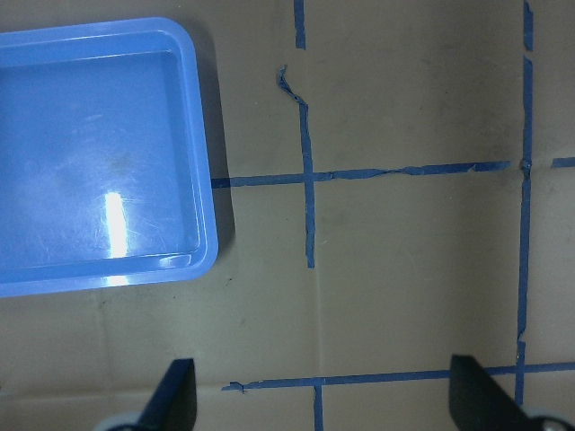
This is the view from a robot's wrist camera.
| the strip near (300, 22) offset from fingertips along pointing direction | 29.1 cm |
